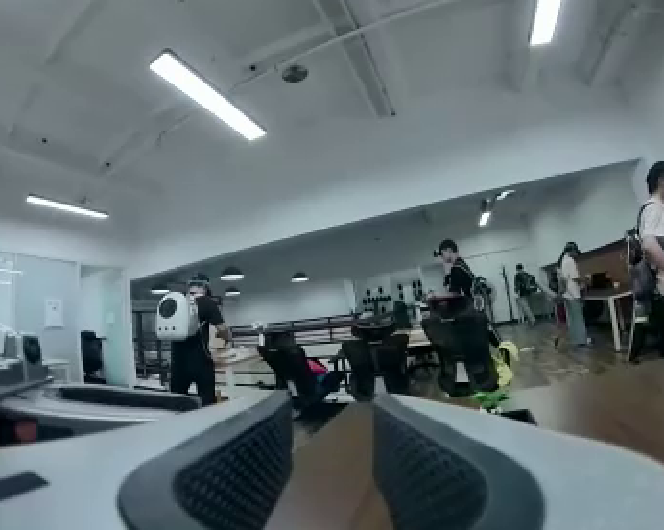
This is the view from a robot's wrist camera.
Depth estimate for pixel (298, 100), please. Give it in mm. Approximately 3154 mm.
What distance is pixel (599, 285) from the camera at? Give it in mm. Approximately 3653 mm.
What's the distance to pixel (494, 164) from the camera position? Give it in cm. Approximately 280.4 cm.
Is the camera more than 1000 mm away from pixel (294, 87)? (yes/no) Yes.
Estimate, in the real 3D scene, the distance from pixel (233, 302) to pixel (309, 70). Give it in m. Approximately 4.384 m.
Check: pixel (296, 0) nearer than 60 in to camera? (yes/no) No.
